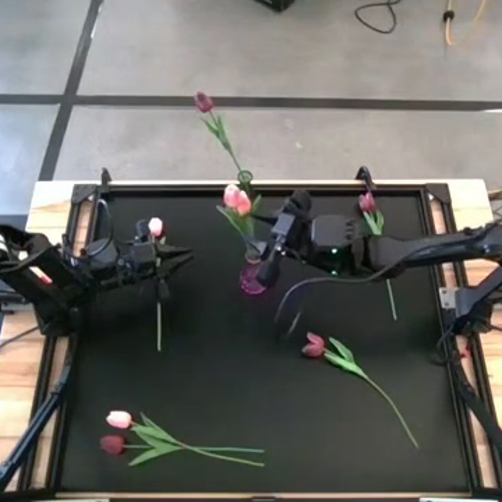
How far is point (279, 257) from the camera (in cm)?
80.4
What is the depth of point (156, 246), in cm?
97.2
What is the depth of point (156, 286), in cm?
92.8
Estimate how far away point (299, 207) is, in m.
0.801
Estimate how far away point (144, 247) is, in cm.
89.9
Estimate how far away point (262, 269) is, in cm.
77.6
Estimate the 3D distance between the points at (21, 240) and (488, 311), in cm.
88.1
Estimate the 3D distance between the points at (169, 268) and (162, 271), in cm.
1.6
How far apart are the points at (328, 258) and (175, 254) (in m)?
0.387
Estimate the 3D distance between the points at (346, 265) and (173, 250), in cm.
39.3
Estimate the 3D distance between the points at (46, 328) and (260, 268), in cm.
48.5
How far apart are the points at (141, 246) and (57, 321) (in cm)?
24.1
